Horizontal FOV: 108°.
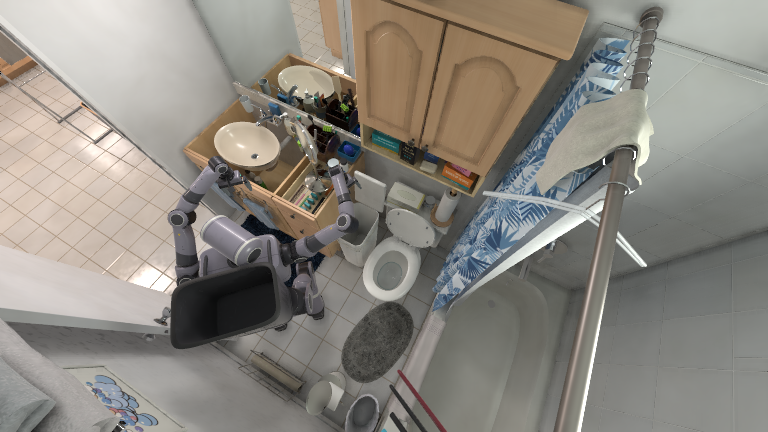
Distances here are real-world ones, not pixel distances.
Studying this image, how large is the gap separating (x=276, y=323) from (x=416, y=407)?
1269 millimetres

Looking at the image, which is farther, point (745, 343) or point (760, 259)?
point (760, 259)

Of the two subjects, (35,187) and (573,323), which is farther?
(35,187)

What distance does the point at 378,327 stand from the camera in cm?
216.2

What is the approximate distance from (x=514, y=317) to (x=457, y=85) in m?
1.890

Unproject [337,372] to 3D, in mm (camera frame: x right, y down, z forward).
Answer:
(-323, 1088, 1966)

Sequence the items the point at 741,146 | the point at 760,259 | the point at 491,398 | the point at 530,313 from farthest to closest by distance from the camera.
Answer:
1. the point at 530,313
2. the point at 491,398
3. the point at 760,259
4. the point at 741,146

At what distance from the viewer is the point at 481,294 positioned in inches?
87.98

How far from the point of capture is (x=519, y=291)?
2.104 meters

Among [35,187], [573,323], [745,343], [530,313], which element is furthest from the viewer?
[35,187]

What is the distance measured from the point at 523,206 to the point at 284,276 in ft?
3.679

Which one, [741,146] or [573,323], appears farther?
[573,323]

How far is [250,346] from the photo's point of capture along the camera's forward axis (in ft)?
6.834

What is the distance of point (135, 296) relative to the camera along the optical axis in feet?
5.336

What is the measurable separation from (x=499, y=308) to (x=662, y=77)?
5.856ft

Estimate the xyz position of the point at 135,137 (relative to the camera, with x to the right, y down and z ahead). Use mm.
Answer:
(-1361, -430, 1549)

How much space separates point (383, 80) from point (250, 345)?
2.042 m

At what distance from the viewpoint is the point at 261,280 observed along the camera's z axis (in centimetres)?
128.6

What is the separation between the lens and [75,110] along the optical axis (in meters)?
2.987

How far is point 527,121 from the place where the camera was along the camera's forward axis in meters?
1.115

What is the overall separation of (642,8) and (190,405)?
6.354ft

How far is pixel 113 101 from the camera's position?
139.0cm

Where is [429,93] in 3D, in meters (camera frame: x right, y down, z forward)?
(0.159, -0.427, 0.986)
